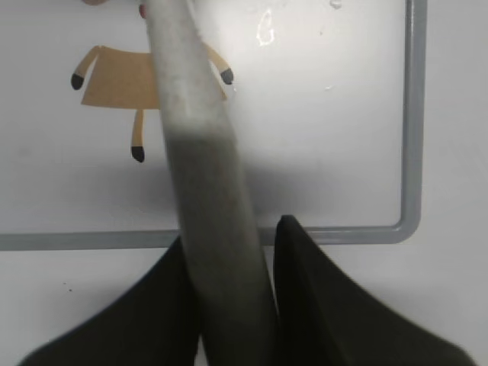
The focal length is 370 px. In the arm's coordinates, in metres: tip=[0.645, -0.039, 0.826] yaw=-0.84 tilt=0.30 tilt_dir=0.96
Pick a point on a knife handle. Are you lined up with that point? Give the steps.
Knife handle: at (218, 229)
Spot straight below the gripper: (241, 247)
Gap right in the image ≈ -0.004 m
Gap up in the image ≈ 0.015 m
Image right, in the arm's axes = (cos(yaw), sin(yaw)) = (cos(-0.84), sin(-0.84)) = (0.667, -0.745)
Image up, in the arm's axes = (-sin(yaw), cos(yaw)) = (0.745, 0.667)
Move = gap right × image right + gap up × image up = -0.004 × (0.667, -0.745) + 0.015 × (0.745, 0.667) = (0.009, 0.013) m
Target = tip + move = (0.645, -0.039) + (0.009, 0.013) = (0.654, -0.026) m
Distance to move = √(0.009² + 0.013²) = 0.016 m
Lined up (within 0.02 m)? 0.016 < 0.02, so yes
